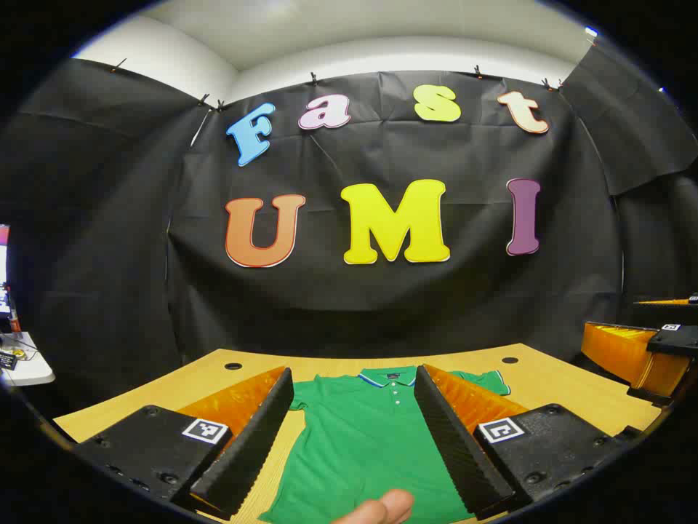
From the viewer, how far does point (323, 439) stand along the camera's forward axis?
270 mm

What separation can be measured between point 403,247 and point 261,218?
1.612 feet

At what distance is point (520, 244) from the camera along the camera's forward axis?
0.635 metres

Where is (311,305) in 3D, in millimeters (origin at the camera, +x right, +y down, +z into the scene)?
(-120, 157, 726)

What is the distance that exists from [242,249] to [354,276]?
1.322 feet

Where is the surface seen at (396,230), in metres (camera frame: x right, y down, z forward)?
(0.146, -0.111, 0.701)

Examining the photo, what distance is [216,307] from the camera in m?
0.762

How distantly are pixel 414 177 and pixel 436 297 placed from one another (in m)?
0.439

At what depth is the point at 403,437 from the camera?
263mm

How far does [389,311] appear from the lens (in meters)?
0.712

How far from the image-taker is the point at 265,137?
0.751 metres

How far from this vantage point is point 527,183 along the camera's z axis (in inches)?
24.05

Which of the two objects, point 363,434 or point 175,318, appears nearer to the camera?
point 363,434

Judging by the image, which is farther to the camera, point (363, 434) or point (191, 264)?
point (191, 264)

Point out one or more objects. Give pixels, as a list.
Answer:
- wooden table [549, 385]
- green shirt [368, 445]

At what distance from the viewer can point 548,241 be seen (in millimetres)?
618

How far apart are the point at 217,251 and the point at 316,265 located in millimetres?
382
